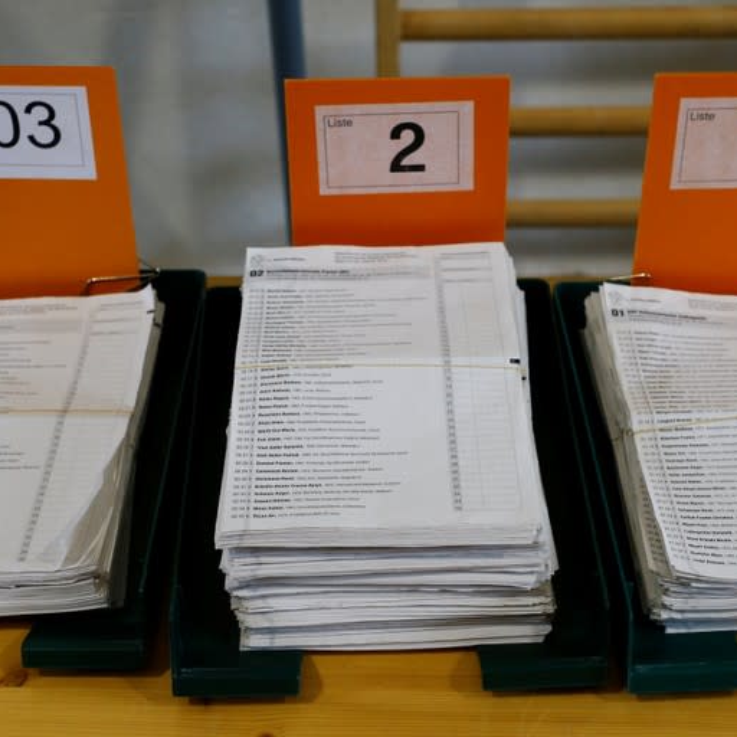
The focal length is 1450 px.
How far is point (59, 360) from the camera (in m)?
1.09
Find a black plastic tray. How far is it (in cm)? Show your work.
Position in the image: (282, 668)
Edge pixels: (179, 543), (593, 543)
Span in pixels = 593 - 179 = 414 px
Actual span ≈ 28.1 cm
Depth = focal length * actual span / span in pixels = 1450 * 28.1 / 414 = 98.4 cm
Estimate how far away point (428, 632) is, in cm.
96.5
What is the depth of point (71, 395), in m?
1.06
